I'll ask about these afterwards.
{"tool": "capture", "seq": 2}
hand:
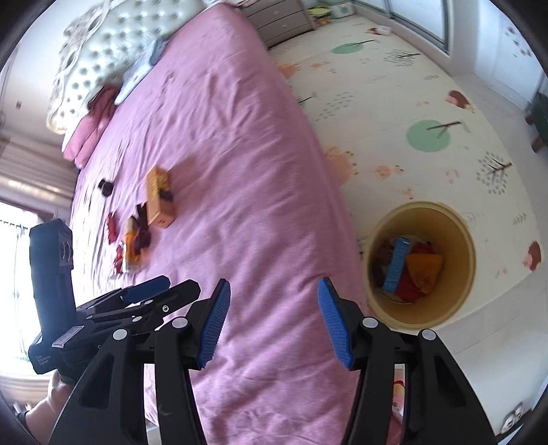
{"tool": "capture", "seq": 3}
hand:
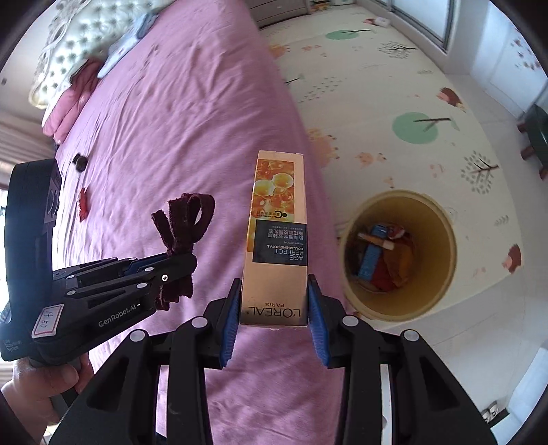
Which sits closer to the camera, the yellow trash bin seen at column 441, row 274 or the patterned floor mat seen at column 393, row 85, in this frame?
the yellow trash bin
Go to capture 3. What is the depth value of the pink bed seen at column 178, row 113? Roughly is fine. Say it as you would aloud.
two hundred ninety millimetres
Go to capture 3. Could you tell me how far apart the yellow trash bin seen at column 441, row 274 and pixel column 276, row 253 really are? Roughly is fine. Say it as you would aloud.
four hundred fifty-nine millimetres
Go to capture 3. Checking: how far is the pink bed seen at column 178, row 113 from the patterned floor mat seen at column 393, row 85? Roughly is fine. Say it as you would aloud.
eight hundred eighty-seven millimetres
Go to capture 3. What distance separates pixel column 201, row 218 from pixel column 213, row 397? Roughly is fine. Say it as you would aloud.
two hundred nineteen millimetres
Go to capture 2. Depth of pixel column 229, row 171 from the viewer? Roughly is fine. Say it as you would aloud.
two hundred ninety-seven millimetres
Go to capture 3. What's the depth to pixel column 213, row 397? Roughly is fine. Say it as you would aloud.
one hundred ninety millimetres
